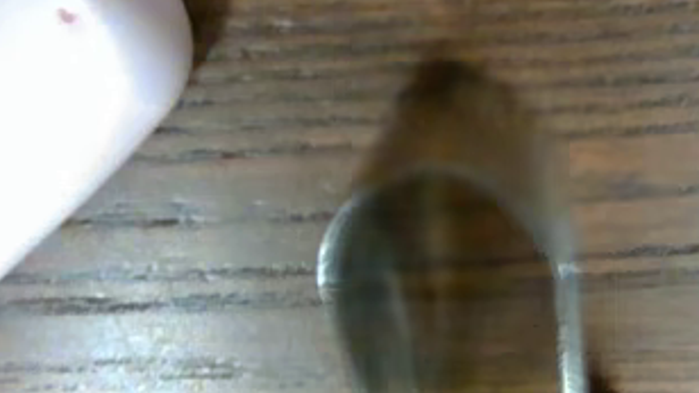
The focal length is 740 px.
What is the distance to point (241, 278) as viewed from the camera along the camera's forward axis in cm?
9.0

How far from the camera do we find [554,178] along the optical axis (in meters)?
0.08

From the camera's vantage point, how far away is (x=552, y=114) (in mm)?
74

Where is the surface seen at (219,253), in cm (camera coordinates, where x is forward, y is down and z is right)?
(8.9, 0.6, -1.4)

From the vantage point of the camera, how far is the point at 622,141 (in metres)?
0.07

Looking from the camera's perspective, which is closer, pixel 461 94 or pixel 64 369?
pixel 461 94

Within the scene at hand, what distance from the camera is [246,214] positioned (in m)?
0.09

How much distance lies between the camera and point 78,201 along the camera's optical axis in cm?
8.2

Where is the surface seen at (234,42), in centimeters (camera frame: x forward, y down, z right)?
(7.6, -1.5, -1.1)

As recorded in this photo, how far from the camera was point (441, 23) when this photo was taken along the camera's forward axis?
72mm

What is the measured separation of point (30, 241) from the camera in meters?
0.09

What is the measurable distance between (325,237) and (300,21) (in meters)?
0.02

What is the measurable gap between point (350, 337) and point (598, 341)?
0.03 meters

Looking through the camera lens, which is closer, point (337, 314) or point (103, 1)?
point (103, 1)

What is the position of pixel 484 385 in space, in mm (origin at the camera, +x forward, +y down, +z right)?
(91, 23, 17)

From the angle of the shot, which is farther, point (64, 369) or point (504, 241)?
point (64, 369)

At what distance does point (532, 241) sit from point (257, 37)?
0.118ft

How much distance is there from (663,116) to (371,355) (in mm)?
45

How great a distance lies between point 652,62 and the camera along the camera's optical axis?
6.9 cm

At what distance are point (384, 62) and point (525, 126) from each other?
0.02 m

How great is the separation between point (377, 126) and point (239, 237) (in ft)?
0.07
